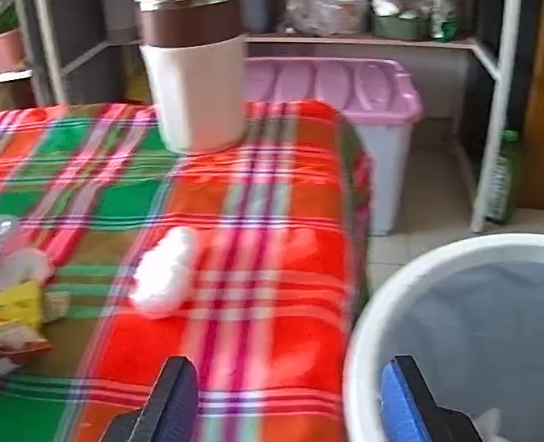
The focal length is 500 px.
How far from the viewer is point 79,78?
117.5 cm

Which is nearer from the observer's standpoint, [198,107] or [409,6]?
[198,107]

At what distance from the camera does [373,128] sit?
94.7 cm

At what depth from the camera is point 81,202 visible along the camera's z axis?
0.353 m

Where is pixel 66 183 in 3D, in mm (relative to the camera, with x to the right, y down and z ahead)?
(-169, -32, 385)

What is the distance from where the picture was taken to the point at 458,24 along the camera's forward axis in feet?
3.847

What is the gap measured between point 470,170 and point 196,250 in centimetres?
112.5

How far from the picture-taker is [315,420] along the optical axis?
0.660 ft

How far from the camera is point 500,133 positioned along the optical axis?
97.7cm

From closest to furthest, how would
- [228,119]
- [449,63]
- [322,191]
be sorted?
[322,191], [228,119], [449,63]

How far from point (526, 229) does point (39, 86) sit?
122.2 centimetres

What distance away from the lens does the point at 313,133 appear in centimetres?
43.2

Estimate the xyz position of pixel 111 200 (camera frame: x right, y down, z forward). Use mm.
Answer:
(-117, -15, 352)

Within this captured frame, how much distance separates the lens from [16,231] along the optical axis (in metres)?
0.267

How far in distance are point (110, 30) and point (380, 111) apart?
0.777 m

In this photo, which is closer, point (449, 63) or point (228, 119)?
point (228, 119)

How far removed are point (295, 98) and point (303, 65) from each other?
0.208 metres

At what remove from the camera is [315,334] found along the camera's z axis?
0.241 meters

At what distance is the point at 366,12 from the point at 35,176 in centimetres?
100.8

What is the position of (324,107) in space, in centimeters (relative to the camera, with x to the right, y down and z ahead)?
(5.2, -11.4, 49.0)

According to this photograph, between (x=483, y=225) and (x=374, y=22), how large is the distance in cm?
57.6

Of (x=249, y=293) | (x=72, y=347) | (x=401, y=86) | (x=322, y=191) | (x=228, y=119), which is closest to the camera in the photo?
(x=72, y=347)

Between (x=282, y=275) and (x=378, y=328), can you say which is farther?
(x=282, y=275)
